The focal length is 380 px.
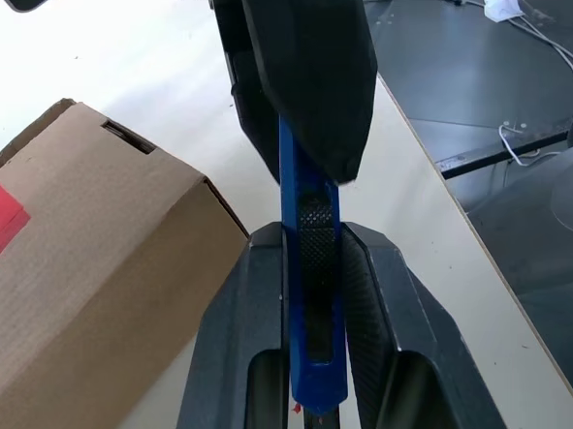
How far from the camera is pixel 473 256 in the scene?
0.18 metres

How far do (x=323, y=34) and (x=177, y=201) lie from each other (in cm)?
6.1

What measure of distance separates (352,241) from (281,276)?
0.070 ft

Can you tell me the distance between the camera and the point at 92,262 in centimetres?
11.1

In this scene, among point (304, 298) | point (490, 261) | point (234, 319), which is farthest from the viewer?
point (490, 261)

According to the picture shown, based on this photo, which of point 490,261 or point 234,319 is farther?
point 490,261

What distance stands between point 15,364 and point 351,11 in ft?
0.42

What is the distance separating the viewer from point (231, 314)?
6.4 cm

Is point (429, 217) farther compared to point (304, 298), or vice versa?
point (429, 217)

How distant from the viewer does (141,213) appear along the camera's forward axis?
0.12 meters

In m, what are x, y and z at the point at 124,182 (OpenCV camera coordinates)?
(-0.053, -0.011, 0.124)

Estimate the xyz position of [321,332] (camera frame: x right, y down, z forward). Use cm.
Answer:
(0.8, 2.8, 9.1)

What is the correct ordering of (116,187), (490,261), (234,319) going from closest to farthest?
(234,319) < (116,187) < (490,261)

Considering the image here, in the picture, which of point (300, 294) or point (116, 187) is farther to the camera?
point (116, 187)

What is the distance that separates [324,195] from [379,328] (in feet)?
0.13

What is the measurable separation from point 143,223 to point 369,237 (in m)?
0.07

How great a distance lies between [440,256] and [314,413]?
11.9cm

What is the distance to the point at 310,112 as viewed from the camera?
91 millimetres

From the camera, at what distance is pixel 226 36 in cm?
13.6

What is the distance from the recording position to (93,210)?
0.12m

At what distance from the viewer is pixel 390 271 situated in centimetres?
7.1

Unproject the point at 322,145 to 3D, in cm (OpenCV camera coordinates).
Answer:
(0.9, -1.7, 9.3)

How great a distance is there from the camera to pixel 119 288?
111 mm
